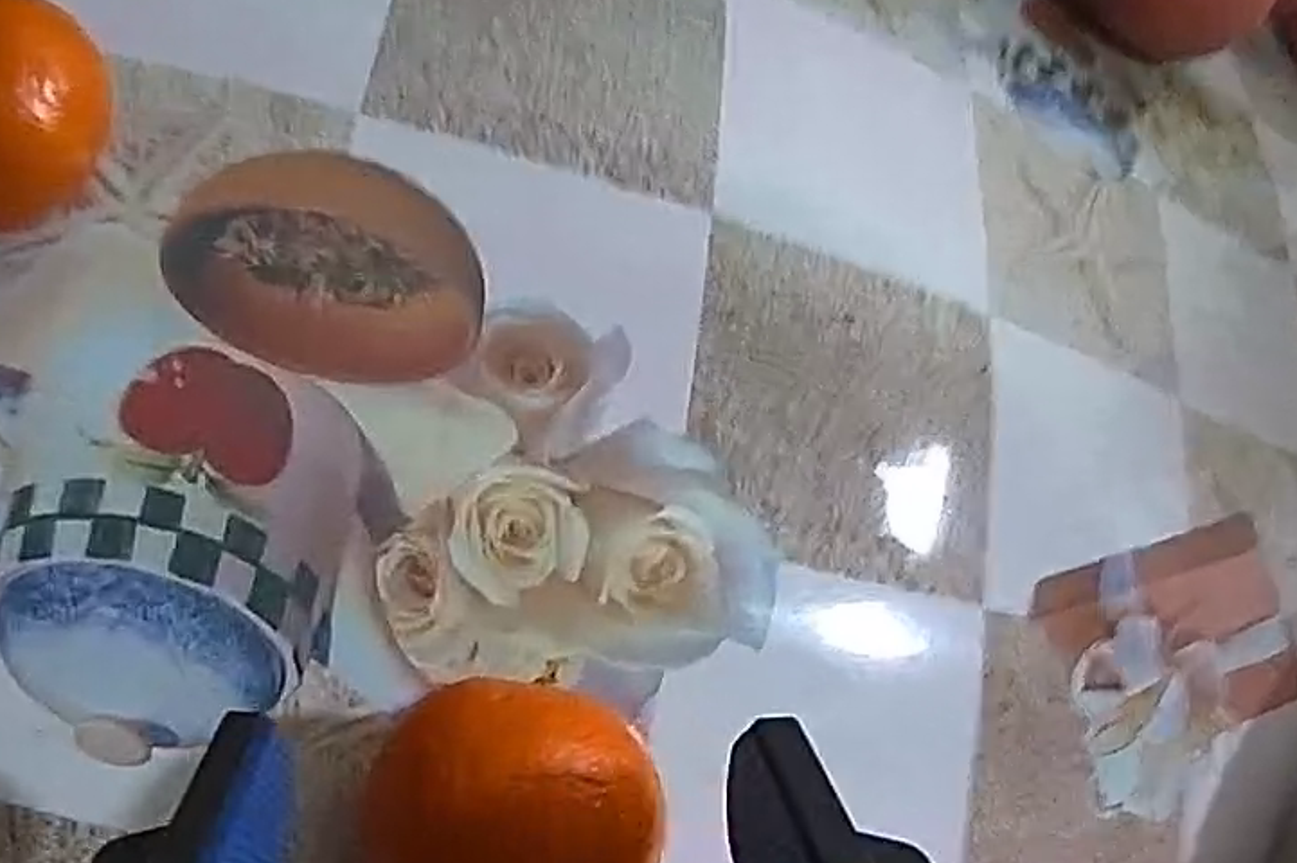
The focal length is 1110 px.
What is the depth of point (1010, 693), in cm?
19.1
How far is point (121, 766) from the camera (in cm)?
14.5
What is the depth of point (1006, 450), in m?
0.205
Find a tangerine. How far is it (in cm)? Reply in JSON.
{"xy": [513, 811], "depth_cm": 12.5}
